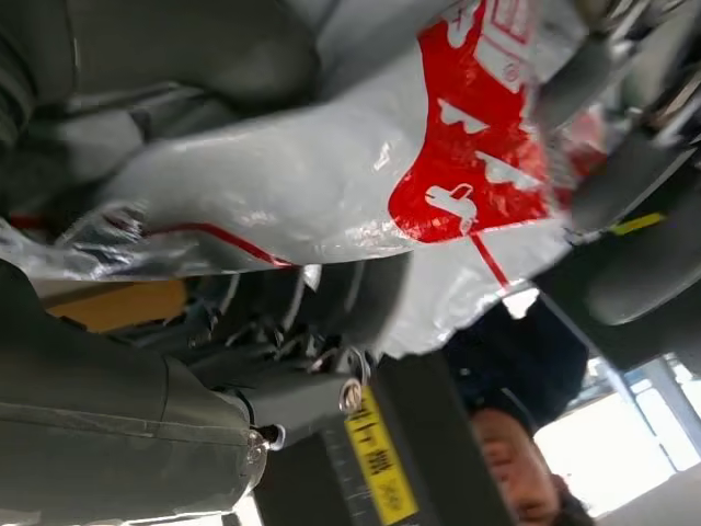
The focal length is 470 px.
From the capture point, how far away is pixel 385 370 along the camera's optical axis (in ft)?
1.072

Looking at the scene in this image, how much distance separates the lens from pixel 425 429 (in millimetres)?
314

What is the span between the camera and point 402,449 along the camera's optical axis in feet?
0.999

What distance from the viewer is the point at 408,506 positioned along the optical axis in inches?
11.39

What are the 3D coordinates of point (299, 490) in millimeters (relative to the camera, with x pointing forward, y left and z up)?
(281, 31, -138)

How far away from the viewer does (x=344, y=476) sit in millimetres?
290

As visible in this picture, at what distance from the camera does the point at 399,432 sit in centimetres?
30.9

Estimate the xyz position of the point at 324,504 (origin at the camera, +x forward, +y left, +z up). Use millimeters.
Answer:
(280, 16, -145)

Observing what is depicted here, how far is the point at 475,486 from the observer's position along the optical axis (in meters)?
0.303

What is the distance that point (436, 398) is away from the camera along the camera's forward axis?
325 millimetres

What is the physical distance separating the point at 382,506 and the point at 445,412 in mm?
74

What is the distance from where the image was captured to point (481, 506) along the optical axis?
298 mm

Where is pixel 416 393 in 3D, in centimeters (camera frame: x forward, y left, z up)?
(32.4, -4.4, -8.9)
